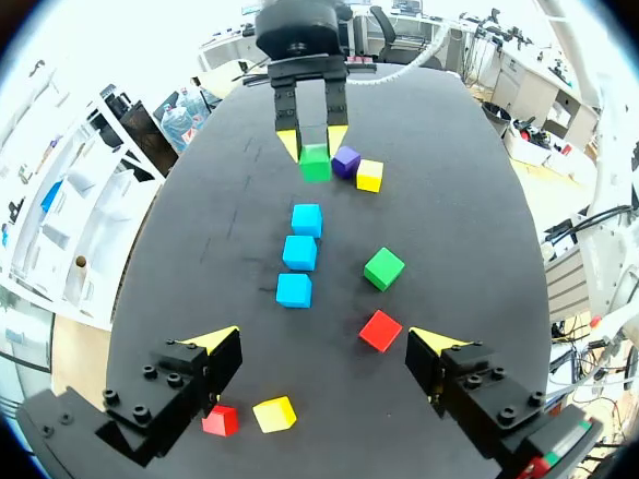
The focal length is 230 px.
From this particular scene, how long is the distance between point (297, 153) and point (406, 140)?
22.5cm

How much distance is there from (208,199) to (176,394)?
351 mm

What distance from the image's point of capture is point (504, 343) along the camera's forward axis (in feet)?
0.609

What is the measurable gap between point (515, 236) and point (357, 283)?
0.245 metres

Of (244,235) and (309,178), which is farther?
(244,235)

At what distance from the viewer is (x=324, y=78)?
0.182m

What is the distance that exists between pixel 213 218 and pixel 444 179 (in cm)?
35.3

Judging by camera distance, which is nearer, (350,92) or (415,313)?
(415,313)

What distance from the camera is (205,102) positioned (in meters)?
1.383

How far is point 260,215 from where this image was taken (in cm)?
31.4

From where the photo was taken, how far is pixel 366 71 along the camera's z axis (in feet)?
0.598

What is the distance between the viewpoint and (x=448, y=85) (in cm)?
44.2

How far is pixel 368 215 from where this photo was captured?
29.0cm

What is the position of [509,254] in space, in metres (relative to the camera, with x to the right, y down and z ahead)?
(0.257, 0.018, 0.233)

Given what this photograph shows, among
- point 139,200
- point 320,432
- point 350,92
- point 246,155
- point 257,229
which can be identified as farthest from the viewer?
point 139,200

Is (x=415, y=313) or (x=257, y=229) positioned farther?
(x=257, y=229)

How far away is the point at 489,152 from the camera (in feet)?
1.043

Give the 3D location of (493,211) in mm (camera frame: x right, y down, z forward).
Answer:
(254, -44, 266)

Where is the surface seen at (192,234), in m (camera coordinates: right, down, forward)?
(-0.196, -0.010, 0.319)

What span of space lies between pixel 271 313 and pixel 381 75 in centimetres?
60.9

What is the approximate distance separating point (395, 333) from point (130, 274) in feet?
1.392

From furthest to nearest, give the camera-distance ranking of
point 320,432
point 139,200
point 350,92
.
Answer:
point 139,200, point 350,92, point 320,432

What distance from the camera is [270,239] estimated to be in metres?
0.293
